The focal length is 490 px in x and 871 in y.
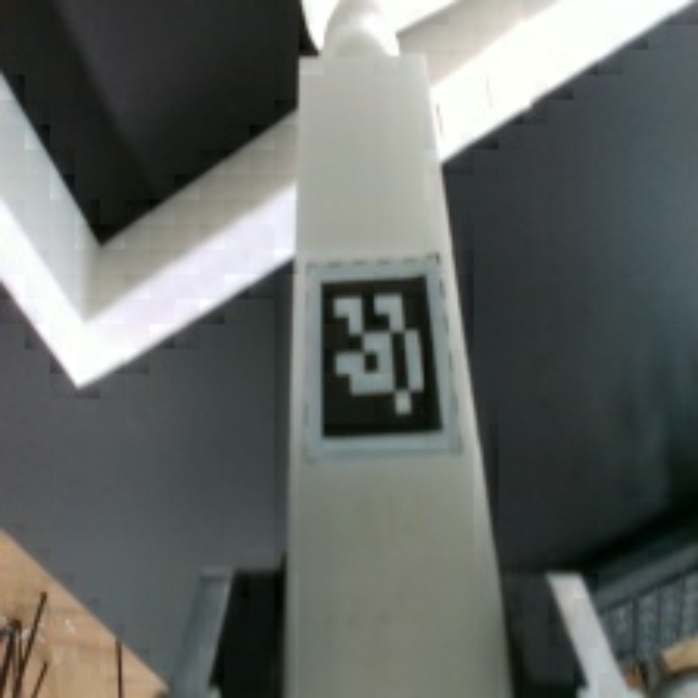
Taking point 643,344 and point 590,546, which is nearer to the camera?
point 643,344

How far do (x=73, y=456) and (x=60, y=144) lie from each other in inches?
5.26

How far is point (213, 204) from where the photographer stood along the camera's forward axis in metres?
0.23

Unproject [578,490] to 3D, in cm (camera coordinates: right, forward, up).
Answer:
(17.3, 38.1, -6.4)

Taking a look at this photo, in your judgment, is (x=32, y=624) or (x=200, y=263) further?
(x=32, y=624)

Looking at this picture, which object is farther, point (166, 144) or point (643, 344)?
point (643, 344)

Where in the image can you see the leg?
(378, 375)

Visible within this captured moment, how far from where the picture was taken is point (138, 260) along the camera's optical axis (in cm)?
23.1

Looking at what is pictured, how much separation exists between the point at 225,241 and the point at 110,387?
0.12m

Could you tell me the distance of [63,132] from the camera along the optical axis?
220mm

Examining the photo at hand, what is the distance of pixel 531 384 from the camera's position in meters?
0.32

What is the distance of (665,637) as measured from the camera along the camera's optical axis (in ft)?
1.50

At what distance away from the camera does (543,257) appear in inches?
10.89

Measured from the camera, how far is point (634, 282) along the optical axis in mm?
292

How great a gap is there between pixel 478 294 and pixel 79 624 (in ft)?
6.19

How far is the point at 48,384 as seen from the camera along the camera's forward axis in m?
0.28

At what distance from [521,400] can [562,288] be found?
57 mm

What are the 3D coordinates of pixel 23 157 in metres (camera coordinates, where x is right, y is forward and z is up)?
(-0.142, 0.211, 0.045)
